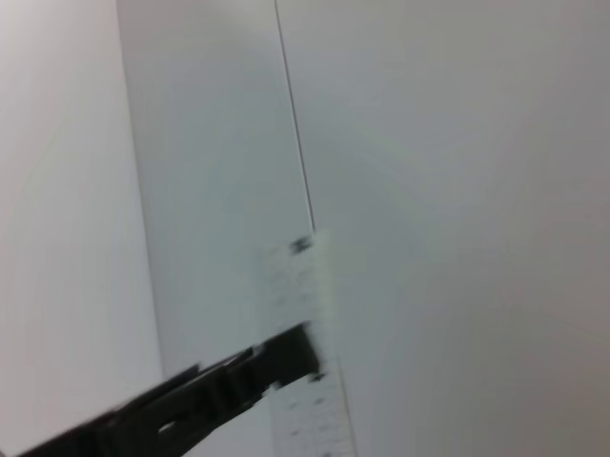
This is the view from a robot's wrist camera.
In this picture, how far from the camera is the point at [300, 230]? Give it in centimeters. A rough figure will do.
65

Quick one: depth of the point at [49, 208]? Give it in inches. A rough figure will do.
33

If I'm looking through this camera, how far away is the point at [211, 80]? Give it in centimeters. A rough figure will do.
77

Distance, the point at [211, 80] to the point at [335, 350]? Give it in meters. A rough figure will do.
0.40

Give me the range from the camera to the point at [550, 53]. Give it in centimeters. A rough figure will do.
44

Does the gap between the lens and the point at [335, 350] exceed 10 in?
yes

